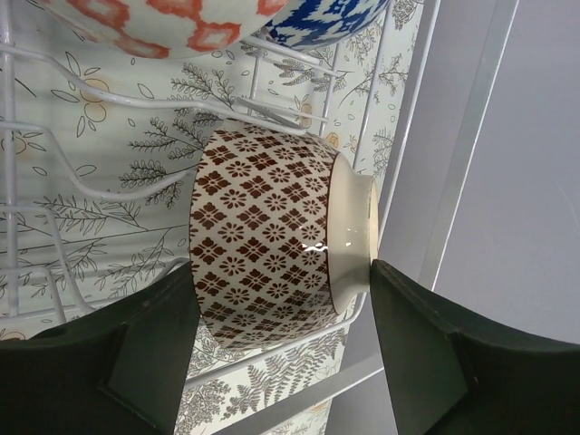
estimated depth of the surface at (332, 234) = 0.13 m
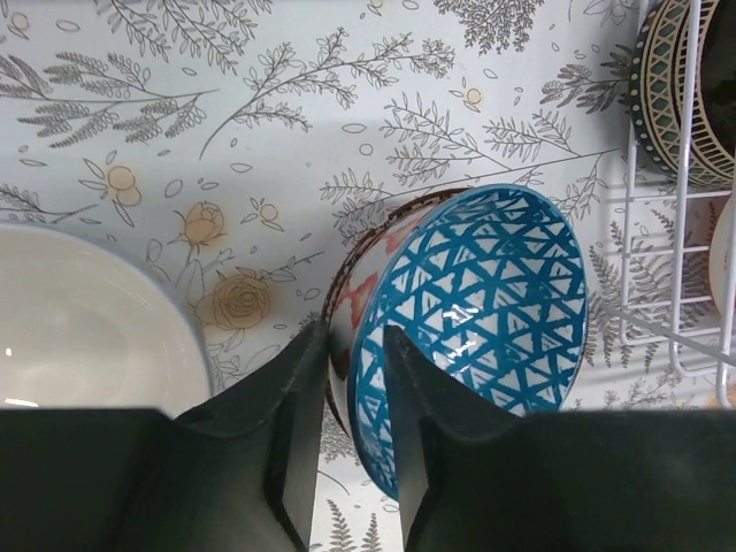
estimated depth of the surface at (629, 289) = 0.27 m
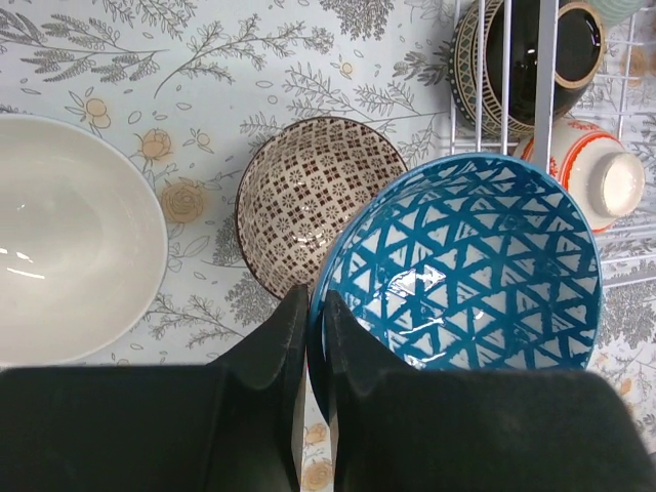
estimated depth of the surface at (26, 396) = 0.03 m
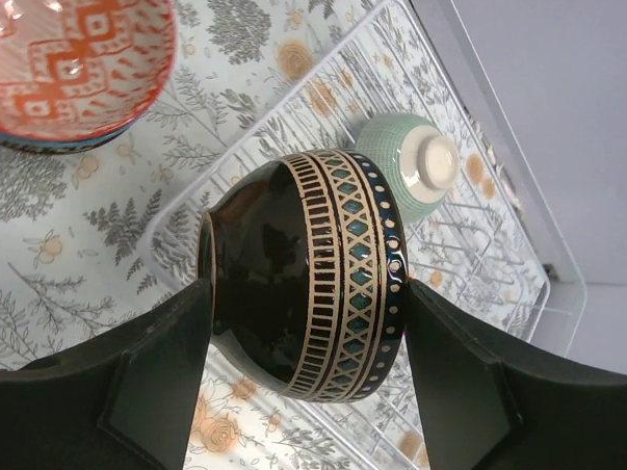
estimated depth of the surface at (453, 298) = 0.51 m
